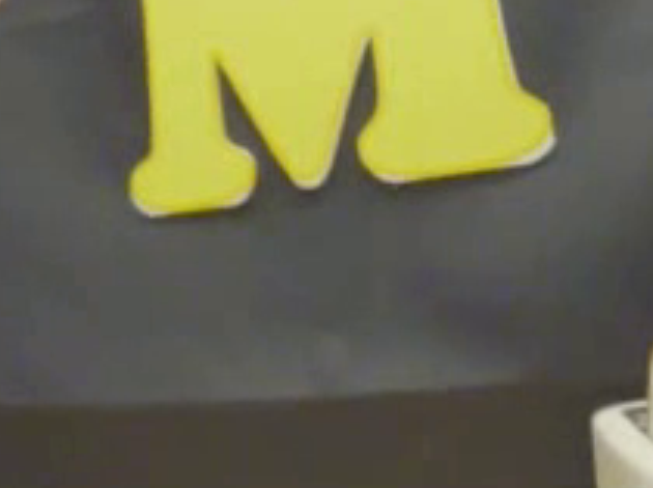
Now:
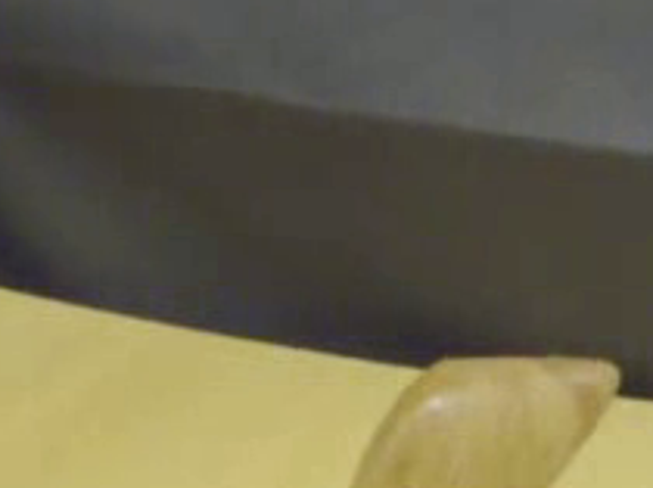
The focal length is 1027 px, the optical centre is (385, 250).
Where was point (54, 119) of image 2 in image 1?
out of view
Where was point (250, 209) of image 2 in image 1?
out of view
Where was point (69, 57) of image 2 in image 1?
out of view
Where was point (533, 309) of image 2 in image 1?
out of view
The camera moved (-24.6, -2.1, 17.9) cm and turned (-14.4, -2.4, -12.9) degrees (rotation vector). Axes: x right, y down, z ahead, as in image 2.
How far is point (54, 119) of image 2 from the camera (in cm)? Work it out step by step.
Match in image 1: out of view, so can't triangulate
Estimated depth ≈ 82.4 cm
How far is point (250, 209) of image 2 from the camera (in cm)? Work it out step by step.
Match in image 1: out of view, so can't triangulate
Estimated depth ≈ 77.2 cm
